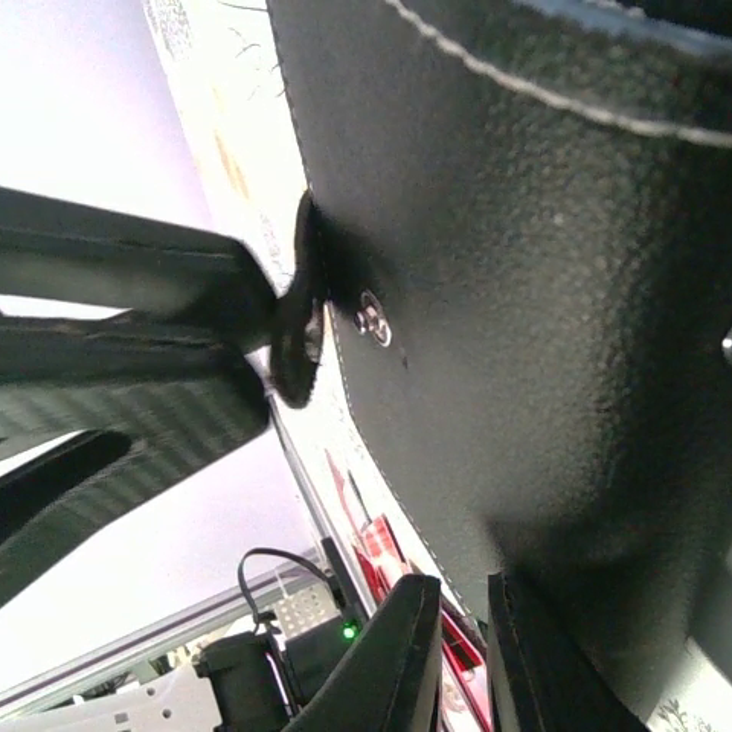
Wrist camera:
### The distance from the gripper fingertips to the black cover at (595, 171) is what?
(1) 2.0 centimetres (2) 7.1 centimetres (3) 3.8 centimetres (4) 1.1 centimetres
(2)

